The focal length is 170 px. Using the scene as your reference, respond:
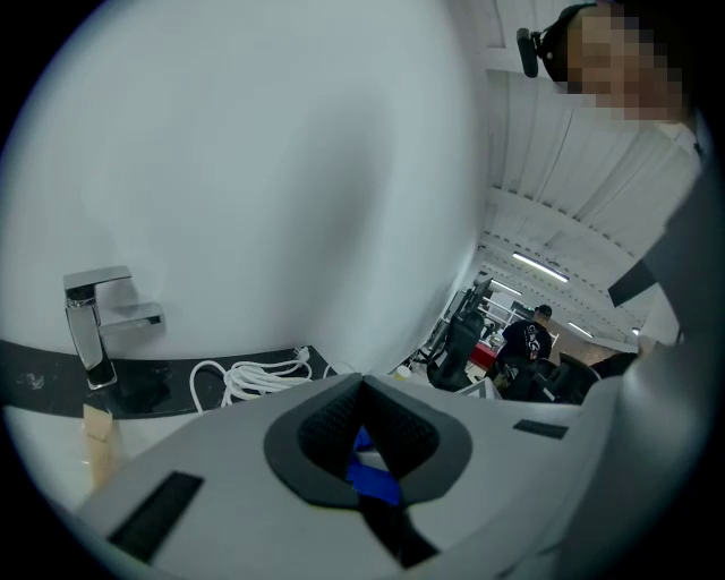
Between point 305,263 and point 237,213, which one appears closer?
point 237,213

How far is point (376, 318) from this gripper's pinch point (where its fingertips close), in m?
1.165

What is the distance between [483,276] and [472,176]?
2.508m

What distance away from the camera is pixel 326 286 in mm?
730

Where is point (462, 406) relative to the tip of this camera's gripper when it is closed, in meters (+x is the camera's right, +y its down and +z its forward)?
(0.036, -0.001, -0.047)

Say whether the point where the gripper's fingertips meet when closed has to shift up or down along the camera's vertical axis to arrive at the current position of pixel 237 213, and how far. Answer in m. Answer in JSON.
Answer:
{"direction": "up", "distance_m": 0.253}

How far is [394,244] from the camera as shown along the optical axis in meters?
0.994

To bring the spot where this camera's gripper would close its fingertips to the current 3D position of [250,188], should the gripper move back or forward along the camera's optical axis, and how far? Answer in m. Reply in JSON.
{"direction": "forward", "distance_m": 0.245}

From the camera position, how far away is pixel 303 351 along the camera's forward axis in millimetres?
650

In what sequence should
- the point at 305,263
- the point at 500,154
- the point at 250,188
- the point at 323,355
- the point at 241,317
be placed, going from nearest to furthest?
the point at 250,188 < the point at 241,317 < the point at 305,263 < the point at 323,355 < the point at 500,154

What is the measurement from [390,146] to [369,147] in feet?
0.456

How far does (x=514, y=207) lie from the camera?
2.702 meters

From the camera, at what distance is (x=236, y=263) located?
41.1 cm

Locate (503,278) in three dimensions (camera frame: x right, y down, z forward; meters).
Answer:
(4.557, -0.421, 4.734)

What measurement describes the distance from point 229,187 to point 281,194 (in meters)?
0.144

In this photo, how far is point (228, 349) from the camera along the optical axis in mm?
480

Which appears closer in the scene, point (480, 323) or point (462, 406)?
point (462, 406)

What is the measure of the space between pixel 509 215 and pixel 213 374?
501.6 centimetres

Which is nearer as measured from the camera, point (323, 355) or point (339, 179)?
point (339, 179)

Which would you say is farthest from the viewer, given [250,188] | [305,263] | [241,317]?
[305,263]

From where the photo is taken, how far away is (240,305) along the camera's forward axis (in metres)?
0.469

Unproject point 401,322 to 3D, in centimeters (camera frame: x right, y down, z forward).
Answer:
(38.2, 33.0, 175.1)

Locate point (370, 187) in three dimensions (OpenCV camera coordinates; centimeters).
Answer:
(2.5, -43.8, 65.8)

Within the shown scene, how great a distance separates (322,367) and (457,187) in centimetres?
180.3

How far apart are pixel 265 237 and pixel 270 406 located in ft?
1.648

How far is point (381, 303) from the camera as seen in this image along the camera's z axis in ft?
3.927

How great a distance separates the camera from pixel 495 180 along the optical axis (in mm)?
2435
